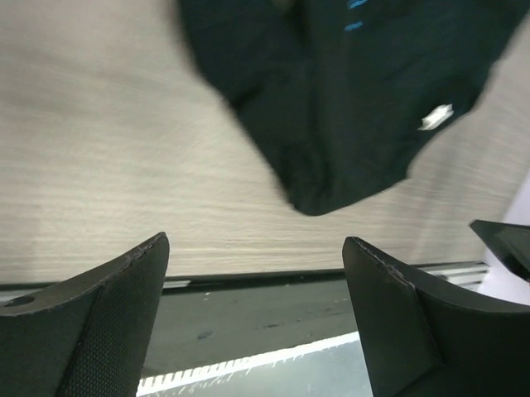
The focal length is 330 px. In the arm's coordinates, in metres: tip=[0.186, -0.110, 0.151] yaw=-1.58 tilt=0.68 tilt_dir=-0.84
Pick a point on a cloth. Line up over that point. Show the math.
Cloth: pixel (335, 84)
Going straight down, the gripper lands at: (167, 158)
Gap right in the picture ≈ 0.159 m
Gap up in the picture ≈ 0.049 m
Picture right, in the arm's axes = (cos(yaw), sin(yaw)) = (cos(-1.58), sin(-1.58)) = (-0.009, -1.000)
Picture up, in the arm's axes = (-sin(yaw), cos(yaw)) = (1.000, -0.009)
Move = gap right × picture right + gap up × picture up = 0.159 × (-0.009, -1.000) + 0.049 × (1.000, -0.009) = (0.048, -0.159) m
New position = tip + move = (0.186, -0.110) + (0.048, -0.159) = (0.234, -0.269) m
Distance to move = √(0.048² + (-0.159)²) = 0.166 m
Already lined up (within 0.02 m)? 0.166 ≥ 0.02, so no
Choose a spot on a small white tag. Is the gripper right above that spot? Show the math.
Small white tag: pixel (442, 112)
Going straight down, the gripper lands at: (167, 158)
Gap right in the picture ≈ 0.348 m
Gap up in the picture ≈ 0.010 m
Picture right, in the arm's axes = (cos(yaw), sin(yaw)) = (cos(-1.58), sin(-1.58)) = (-0.009, -1.000)
Picture up, in the arm's axes = (-sin(yaw), cos(yaw)) = (1.000, -0.009)
Move = gap right × picture right + gap up × picture up = 0.348 × (-0.009, -1.000) + 0.010 × (1.000, -0.009) = (0.007, -0.348) m
New position = tip + move = (0.186, -0.110) + (0.007, -0.348) = (0.193, -0.458) m
Distance to move = √(0.007² + (-0.348)²) = 0.348 m
Lined up (within 0.02 m)? 0.348 ≥ 0.02, so no
